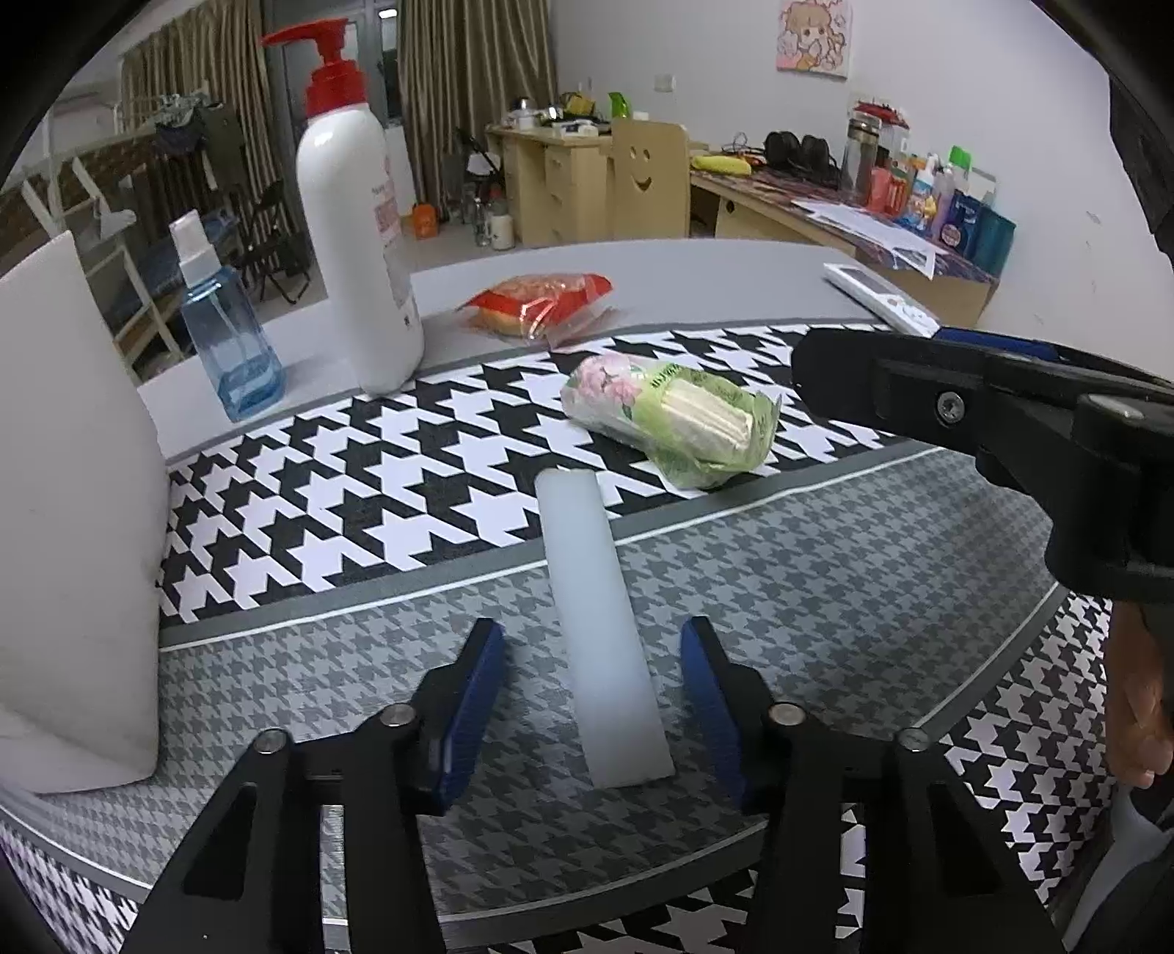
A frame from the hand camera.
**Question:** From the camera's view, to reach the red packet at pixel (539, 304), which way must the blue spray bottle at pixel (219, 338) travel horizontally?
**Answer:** right

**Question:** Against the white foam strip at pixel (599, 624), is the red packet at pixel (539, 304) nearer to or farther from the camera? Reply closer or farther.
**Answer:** farther

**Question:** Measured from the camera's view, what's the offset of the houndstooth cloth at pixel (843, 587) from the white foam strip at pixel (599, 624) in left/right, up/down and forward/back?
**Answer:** right by 8.8 centimetres; up by 0.5 centimetres; forward by 1.6 centimetres

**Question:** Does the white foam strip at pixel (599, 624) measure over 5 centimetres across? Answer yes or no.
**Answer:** no

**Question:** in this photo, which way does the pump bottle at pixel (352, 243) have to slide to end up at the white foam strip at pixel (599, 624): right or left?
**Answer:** right

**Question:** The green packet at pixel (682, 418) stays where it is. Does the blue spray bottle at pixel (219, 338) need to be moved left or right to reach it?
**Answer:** right

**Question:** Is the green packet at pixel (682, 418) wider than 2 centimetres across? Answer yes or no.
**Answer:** yes

